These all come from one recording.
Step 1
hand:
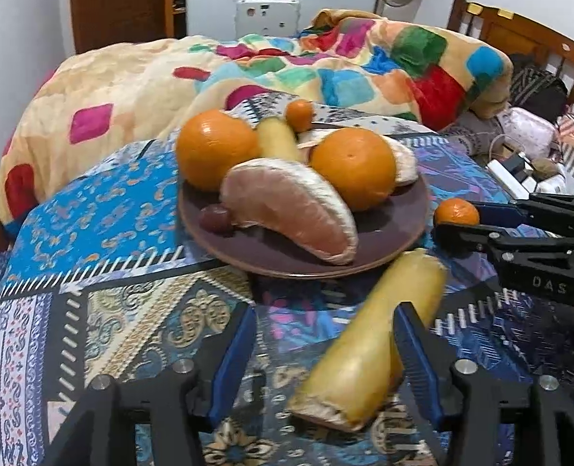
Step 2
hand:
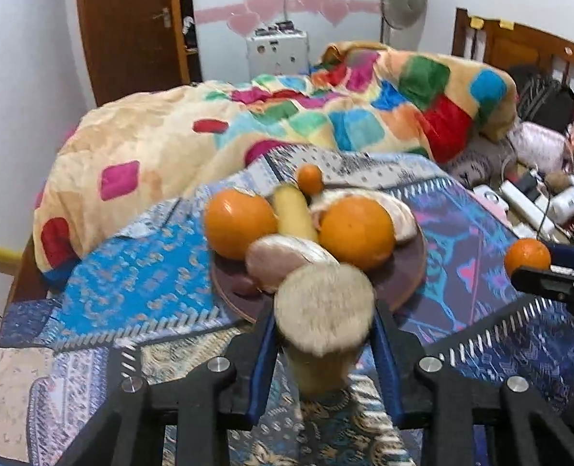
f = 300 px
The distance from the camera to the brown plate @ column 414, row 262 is 23.3 cm.
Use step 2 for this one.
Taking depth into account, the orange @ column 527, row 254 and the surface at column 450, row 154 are 52.5 cm apart.
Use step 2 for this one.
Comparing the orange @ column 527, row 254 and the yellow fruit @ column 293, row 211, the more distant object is the yellow fruit.
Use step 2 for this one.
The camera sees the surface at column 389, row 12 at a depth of 128.8 cm.
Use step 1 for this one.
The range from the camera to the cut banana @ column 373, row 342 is 11.9 cm.
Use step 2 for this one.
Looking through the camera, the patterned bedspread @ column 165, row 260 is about 30.1 cm away.
